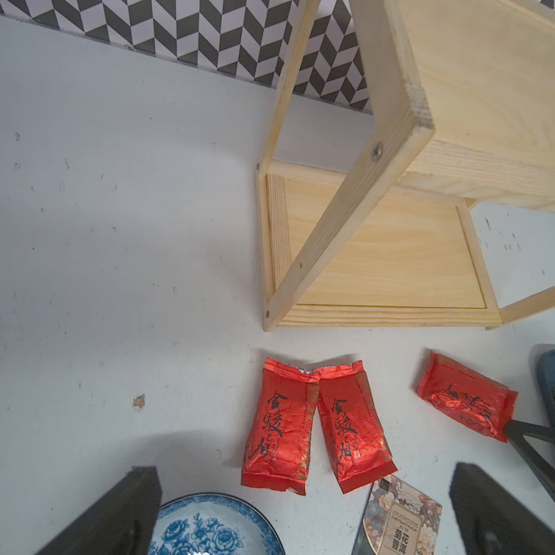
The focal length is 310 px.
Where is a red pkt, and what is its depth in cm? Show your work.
Location: (465, 396)
Opposite edges: (457, 421), (480, 374)
Apparent span = √((480 − 457)² + (421 − 374)²) = 52 px
Real span ≈ 5.4 cm
Depth = focal length × real span ÷ apparent span = 310 × 5.4 ÷ 52 = 32.2 cm
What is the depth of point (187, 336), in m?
0.286
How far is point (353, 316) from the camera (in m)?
0.325
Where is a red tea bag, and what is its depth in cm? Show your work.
Location: (361, 457)
Opposite edges: (324, 433), (377, 416)
Apparent span = √((377 − 324)² + (433 − 416)²) = 56 px
Real span ≈ 5.2 cm
Depth = focal length × real span ÷ apparent span = 310 × 5.2 ÷ 56 = 28.8 cm
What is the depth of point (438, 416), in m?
0.343
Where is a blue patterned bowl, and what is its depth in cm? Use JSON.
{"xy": [204, 523], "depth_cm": 23.1}
